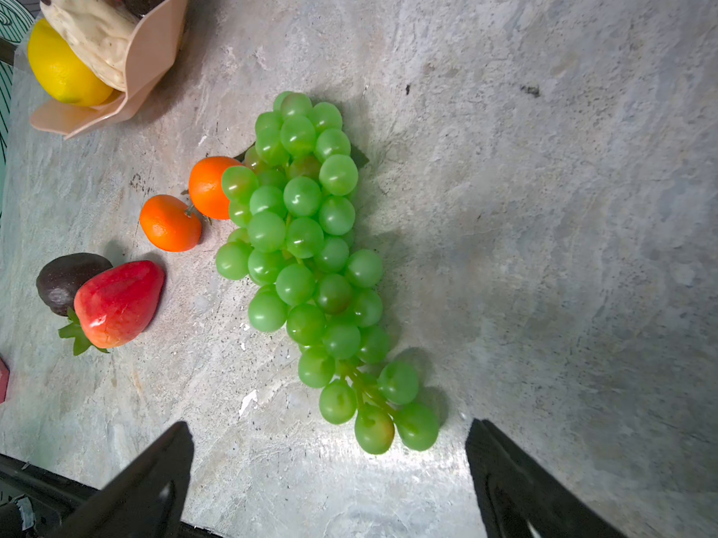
With respect to the fingertips, the dark avocado shows up on the left side of the frame.
To come in line with the gripper, the strawberry at <111, 314> has to travel across the image to the right.
